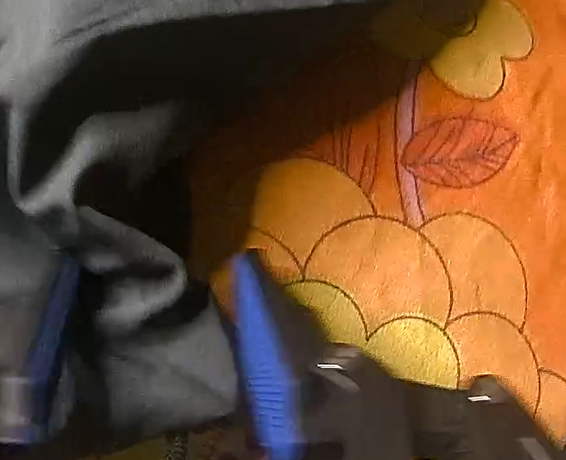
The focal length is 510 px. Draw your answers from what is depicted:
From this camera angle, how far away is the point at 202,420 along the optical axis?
11.3 cm

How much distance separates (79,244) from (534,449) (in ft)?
0.33

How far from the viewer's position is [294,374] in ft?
0.27

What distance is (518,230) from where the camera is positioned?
0.15 meters

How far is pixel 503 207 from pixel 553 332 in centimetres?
4.5

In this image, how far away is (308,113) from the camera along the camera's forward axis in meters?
0.16

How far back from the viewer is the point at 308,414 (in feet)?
0.25

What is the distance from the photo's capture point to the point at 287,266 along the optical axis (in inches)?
5.60

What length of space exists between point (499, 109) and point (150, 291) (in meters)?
0.13

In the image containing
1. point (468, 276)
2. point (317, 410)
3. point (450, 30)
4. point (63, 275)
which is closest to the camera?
point (317, 410)

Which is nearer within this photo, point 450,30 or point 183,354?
point 183,354

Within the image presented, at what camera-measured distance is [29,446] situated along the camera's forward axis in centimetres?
6.4

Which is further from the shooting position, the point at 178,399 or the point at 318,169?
the point at 318,169

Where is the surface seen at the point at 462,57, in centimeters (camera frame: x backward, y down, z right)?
(-17.3, -5.9, 6.9)

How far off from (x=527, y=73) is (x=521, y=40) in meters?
0.02

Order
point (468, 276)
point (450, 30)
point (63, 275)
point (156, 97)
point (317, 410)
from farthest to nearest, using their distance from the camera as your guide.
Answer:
point (450, 30)
point (468, 276)
point (156, 97)
point (63, 275)
point (317, 410)

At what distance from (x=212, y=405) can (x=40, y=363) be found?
4.7 cm

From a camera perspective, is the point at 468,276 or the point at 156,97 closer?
the point at 156,97

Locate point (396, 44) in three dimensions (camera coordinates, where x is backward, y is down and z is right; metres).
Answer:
(-0.170, -0.063, 0.043)

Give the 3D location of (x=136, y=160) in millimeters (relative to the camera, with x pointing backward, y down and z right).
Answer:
(-119, -17, -35)

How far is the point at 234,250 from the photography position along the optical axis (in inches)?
5.58

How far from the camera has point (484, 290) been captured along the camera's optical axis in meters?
0.15

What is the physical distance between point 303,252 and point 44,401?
8.6cm
